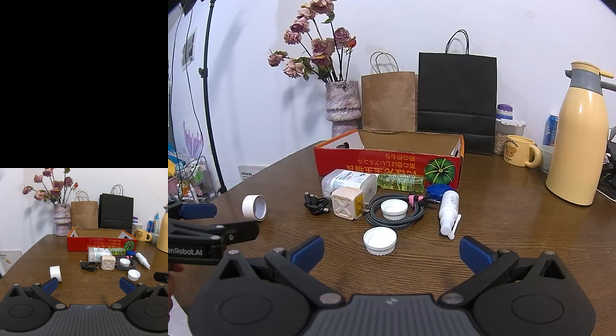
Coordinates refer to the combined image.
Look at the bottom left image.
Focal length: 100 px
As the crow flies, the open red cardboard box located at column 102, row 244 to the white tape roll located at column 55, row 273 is 25.8 centimeters.
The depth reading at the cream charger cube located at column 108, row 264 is 30.0 centimeters.
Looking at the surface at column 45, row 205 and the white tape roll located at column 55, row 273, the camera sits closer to the white tape roll located at column 55, row 273.
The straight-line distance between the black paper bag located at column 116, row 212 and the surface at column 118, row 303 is 69.6 centimeters.
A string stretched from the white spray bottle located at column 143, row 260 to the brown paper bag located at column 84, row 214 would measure 53.3 centimeters.
